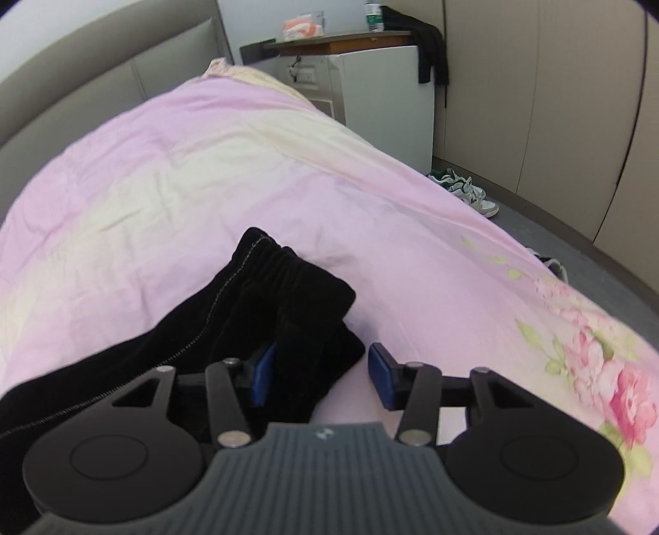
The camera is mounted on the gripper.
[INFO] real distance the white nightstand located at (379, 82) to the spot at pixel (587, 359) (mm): 897
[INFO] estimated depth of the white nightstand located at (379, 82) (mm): 786
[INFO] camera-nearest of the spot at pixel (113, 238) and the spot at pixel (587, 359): spot at pixel (587, 359)
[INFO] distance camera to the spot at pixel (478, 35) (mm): 719
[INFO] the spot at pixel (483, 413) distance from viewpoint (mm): 62
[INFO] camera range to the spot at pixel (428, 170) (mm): 1279
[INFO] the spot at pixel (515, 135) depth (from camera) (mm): 879
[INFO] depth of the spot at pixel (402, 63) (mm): 779
